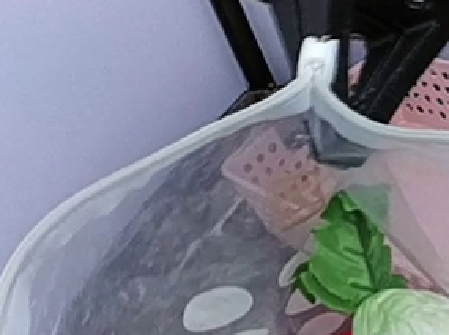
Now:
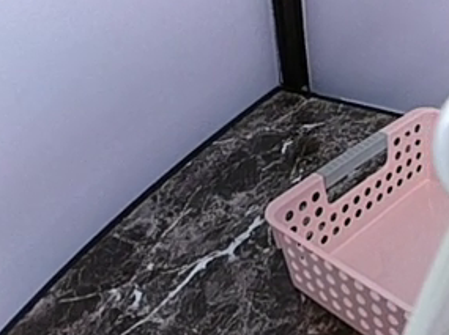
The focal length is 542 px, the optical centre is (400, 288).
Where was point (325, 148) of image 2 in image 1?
hidden
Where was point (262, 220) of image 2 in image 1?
[242, 197]
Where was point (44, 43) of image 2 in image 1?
[15, 96]
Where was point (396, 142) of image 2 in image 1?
hidden
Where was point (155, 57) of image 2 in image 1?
[119, 88]
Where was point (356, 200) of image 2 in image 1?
hidden
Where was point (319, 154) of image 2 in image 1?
hidden
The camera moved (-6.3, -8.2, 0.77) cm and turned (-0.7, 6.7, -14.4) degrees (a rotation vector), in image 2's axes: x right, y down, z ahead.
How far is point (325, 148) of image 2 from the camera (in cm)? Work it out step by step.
Match in image 1: hidden, so can't triangulate
Depth ≈ 59.8 cm
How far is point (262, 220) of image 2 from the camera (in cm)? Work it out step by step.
Match in image 1: (242, 197)
Lens distortion: too large to triangulate
Depth ≈ 51.9 cm
